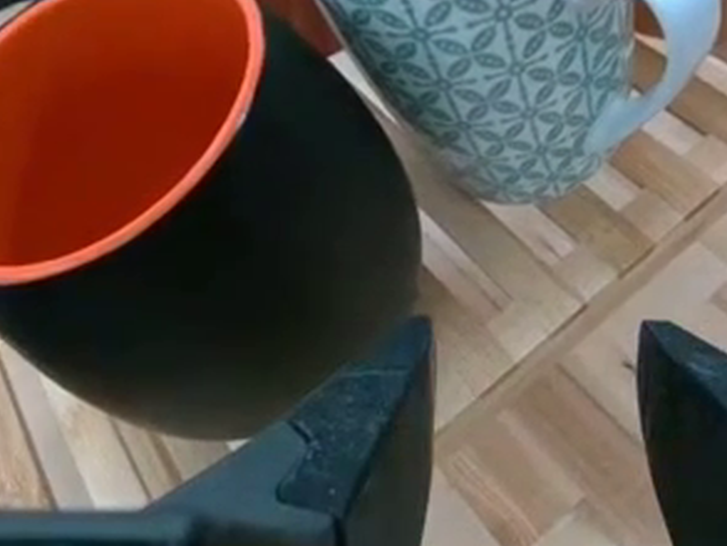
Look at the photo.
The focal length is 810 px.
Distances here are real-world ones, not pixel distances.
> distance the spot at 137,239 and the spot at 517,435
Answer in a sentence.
My estimate is 285 millimeters.
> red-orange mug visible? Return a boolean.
True
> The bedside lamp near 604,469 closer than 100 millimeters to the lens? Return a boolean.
This photo doesn't show any bedside lamp.
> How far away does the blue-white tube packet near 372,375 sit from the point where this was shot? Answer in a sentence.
This image doesn't seem to have a blue-white tube packet in it.
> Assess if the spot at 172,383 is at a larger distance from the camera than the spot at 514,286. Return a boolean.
False
